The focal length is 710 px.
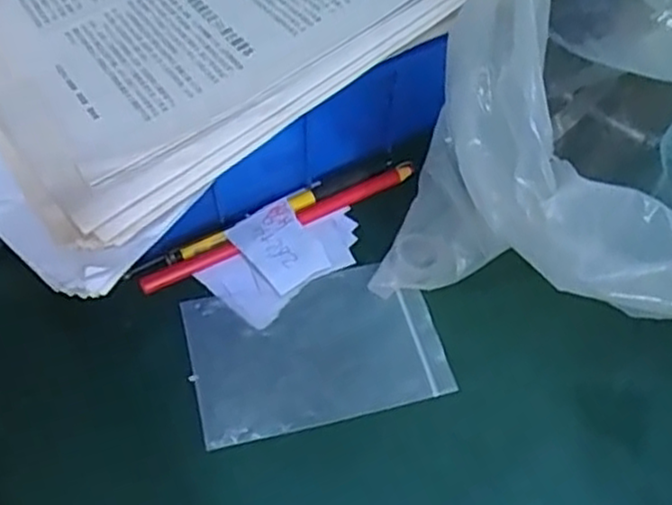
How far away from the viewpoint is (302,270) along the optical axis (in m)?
0.372

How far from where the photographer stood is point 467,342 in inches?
14.32

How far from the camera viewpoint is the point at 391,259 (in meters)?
0.380

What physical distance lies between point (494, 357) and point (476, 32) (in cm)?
16.2

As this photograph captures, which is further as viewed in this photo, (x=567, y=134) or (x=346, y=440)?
(x=567, y=134)

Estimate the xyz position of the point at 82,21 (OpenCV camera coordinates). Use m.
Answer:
(-0.121, -0.110, 0.337)

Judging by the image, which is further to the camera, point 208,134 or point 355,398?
point 355,398

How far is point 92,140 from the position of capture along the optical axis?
29.4 centimetres

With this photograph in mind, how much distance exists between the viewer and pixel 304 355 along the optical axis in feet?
1.173

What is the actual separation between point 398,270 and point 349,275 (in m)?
0.027

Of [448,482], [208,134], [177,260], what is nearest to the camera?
[208,134]

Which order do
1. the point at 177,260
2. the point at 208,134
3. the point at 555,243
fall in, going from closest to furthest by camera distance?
the point at 555,243 → the point at 208,134 → the point at 177,260

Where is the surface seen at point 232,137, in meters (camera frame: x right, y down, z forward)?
(-0.041, -0.046, 0.283)

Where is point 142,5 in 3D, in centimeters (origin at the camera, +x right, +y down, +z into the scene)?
(-9.4, -12.0, 34.5)

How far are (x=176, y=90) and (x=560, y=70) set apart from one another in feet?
0.712

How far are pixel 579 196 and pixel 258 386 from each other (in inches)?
7.04

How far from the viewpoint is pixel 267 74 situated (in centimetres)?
30.0

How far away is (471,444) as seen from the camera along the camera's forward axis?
332 millimetres

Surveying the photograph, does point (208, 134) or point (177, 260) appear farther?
point (177, 260)

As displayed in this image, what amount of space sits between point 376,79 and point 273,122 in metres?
0.087

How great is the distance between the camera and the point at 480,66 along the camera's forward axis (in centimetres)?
27.9

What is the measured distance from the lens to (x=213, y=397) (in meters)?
0.341

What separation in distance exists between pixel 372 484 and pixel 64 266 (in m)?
0.166
